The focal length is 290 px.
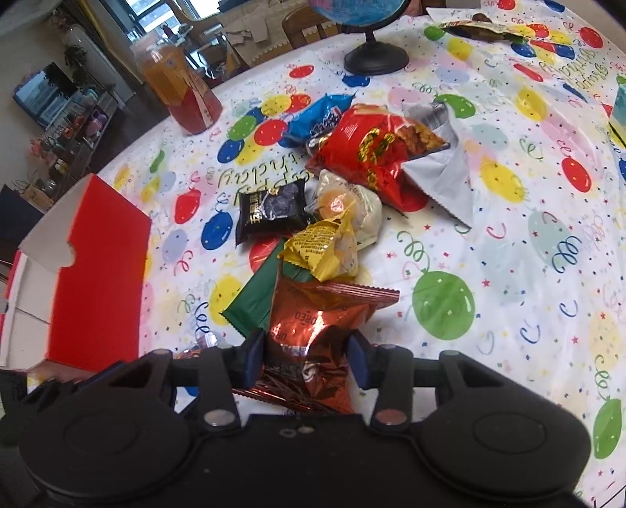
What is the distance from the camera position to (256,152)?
322 mm

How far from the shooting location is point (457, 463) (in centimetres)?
3.9

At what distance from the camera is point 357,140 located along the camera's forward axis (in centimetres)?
20.1

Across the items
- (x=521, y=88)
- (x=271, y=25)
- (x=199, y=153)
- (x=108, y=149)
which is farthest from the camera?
(x=108, y=149)

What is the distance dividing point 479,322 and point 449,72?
0.318 meters

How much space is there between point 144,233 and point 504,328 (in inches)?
14.96

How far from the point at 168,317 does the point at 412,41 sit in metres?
0.511

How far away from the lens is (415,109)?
22.0 centimetres

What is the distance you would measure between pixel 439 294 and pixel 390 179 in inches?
3.56

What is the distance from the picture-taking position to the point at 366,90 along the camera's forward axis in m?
0.312

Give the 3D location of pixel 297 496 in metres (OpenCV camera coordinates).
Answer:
(-0.002, 0.038, 0.037)

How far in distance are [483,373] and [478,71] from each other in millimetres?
384

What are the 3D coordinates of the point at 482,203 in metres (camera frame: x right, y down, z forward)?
(0.144, -0.052, 0.204)

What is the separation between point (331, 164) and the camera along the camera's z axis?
223 mm

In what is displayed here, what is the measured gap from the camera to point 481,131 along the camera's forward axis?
9.13 inches

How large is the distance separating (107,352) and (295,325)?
21.1 centimetres

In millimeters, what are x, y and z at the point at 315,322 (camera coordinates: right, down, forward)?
(4, 26, 132)

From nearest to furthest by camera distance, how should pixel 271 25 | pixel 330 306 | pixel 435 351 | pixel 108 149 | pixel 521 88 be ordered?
pixel 330 306 → pixel 435 351 → pixel 521 88 → pixel 271 25 → pixel 108 149

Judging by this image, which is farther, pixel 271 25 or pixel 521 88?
pixel 271 25

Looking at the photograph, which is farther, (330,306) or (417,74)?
(417,74)

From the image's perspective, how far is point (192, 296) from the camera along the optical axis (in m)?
0.262

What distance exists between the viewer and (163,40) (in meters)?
0.272
